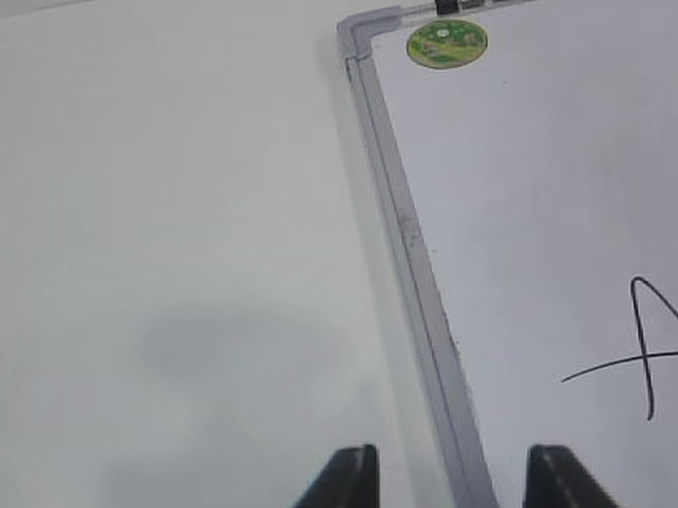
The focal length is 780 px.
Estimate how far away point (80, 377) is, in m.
0.413
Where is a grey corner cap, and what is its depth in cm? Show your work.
Location: (358, 32)
Endpoints: (340, 40), (398, 28)
Size in pixels = sqrt((398 - 340)^2 + (40 - 28)^2) = 59 px
True size: about 4.4 cm
Depth = focal length * true size / size in pixels = 780 * 4.4 / 59 = 58.2 cm
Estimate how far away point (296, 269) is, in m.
0.450
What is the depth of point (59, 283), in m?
0.457
